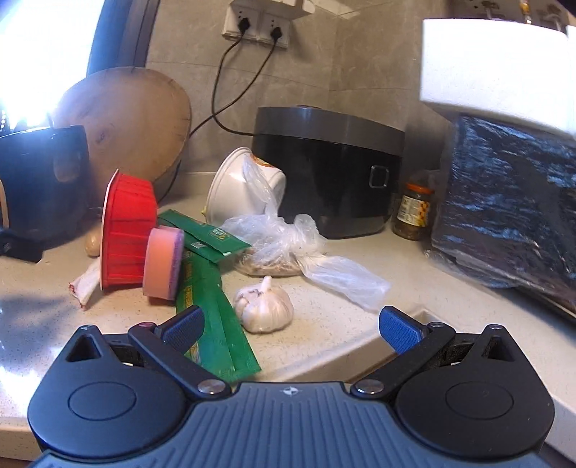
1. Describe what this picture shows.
Two dark gripper fingers with blue parts are in front of a light countertop holding a garlic bulb, a white cup on its side, green and red packages, a plastic bag and a small jar, with a black appliance behind them.
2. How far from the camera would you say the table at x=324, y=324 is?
Its depth is about 250 millimeters.
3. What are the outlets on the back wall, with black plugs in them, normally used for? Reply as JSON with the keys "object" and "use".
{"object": "wall outlet", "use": "supplying electricity to plugged-in appliances"}
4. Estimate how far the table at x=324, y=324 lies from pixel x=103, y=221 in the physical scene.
231 millimeters
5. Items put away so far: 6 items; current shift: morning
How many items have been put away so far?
So far, 6 items have been put away.
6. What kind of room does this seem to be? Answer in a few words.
A kitchen.
